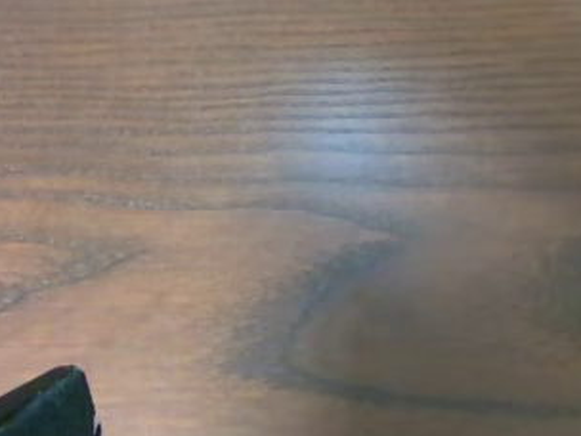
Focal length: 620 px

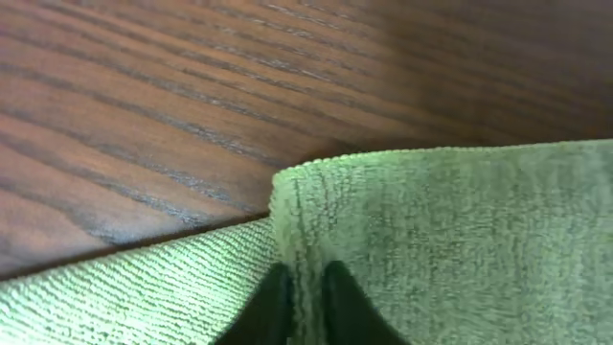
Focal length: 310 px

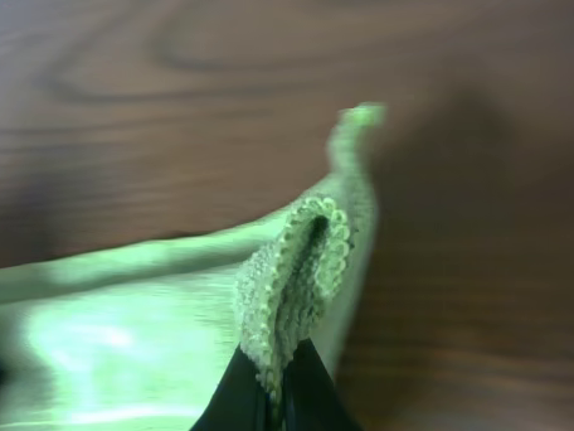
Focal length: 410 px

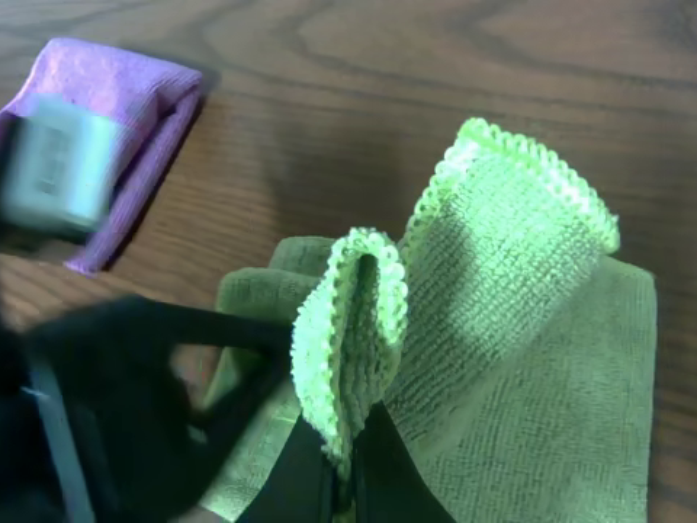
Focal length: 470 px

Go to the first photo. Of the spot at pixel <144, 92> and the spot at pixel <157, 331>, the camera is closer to the spot at pixel <157, 331>.
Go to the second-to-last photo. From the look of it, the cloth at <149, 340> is 17.5cm from the camera.
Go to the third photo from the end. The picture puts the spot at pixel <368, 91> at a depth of 11.6cm.
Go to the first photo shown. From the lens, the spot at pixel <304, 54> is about 22.4cm away.
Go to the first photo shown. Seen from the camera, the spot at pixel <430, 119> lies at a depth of 20.8cm.
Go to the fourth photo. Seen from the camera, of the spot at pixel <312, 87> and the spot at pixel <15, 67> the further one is the spot at pixel <15, 67>.
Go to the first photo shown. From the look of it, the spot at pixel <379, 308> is 18.6cm from the camera.
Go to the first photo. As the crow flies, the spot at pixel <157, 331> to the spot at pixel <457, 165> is 10.7cm.
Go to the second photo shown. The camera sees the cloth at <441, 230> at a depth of 10.4cm.
